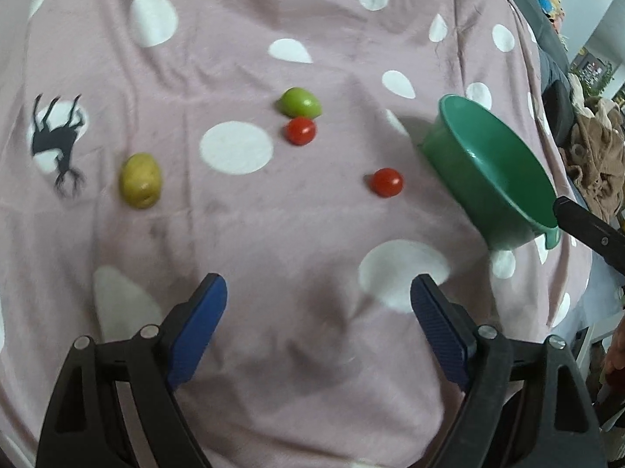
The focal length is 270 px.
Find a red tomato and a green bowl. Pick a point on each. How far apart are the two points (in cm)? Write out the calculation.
Red tomato: pixel (387, 182), depth: about 23.6 cm
Green bowl: pixel (491, 146), depth: about 35.2 cm
Gap in the image plane: about 22.0 cm
Depth gap = 35.2 - 23.6 = 11.6 cm
Distance = sqrt(gap in the image plane^2 + depth gap^2) = sqrt(22.0^2 + 11.6^2) = 24.9 cm
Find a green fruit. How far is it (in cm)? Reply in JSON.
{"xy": [298, 101], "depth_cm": 26.2}
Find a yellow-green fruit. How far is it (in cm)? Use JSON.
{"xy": [140, 175], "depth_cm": 15.4}
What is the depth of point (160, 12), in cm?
19.3
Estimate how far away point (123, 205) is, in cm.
15.0
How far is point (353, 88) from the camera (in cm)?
30.9
